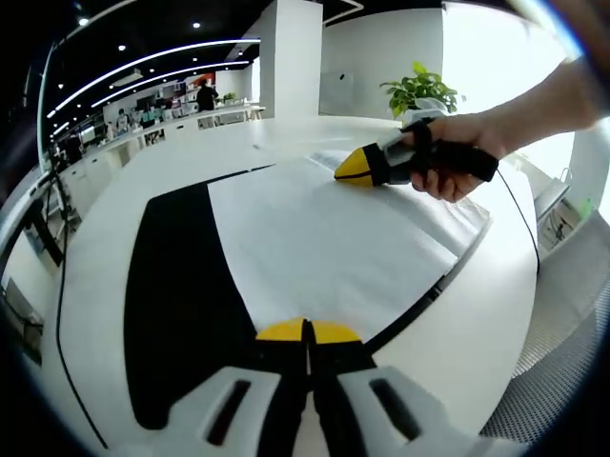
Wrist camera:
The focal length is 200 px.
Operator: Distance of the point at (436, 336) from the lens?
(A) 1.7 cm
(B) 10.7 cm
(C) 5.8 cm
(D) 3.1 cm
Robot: B
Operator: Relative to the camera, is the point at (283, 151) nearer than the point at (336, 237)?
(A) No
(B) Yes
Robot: A
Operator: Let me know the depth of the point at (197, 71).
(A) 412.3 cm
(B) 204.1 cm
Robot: A
